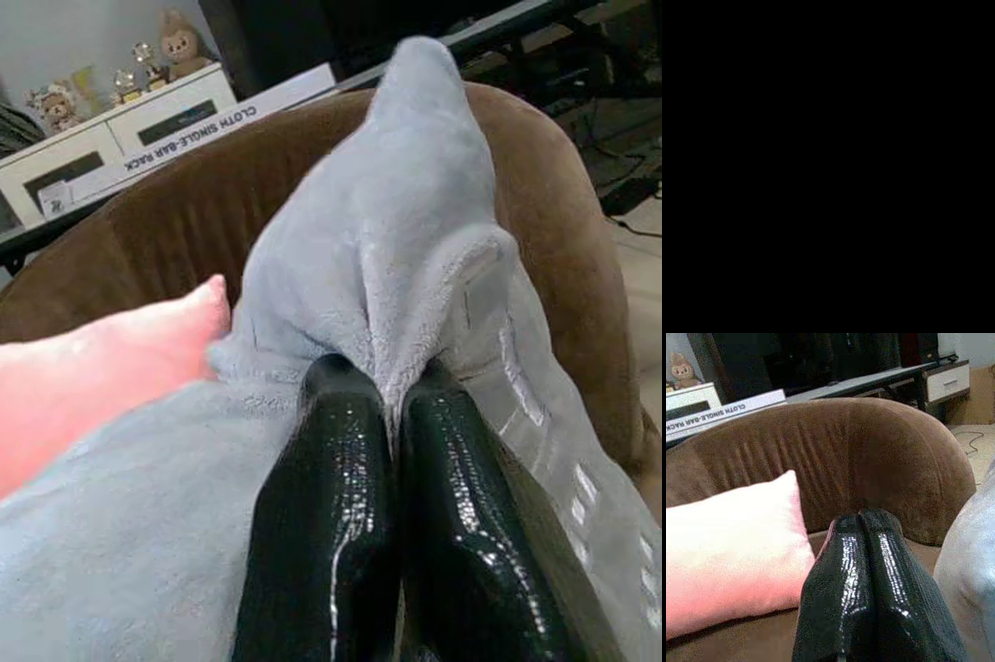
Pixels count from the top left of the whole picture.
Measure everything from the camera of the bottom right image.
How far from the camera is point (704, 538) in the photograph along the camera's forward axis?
0.520 metres

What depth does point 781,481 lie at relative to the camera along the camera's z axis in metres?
0.608

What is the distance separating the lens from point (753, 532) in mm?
529

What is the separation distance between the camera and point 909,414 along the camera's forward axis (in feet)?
2.183

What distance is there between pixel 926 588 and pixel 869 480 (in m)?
0.660

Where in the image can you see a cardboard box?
[989, 390]

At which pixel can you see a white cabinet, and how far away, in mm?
(668, 405), 1377 mm

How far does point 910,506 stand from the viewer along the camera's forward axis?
62.9 centimetres

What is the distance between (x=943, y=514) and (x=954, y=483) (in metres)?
0.069

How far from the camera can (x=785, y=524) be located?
0.546 m

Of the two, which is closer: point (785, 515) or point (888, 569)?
point (888, 569)

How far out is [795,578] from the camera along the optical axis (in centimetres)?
50.6

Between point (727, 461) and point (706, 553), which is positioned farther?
point (727, 461)

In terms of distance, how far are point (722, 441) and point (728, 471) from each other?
3.56 inches

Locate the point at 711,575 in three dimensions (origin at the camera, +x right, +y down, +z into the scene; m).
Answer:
(-0.209, 0.137, 0.496)

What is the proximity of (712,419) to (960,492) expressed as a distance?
104.8 centimetres

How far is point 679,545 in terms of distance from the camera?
51.4 cm

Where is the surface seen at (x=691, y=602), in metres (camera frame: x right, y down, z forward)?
(-0.241, 0.181, 0.490)

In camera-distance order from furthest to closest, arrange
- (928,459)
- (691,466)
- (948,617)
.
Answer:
(691,466), (928,459), (948,617)
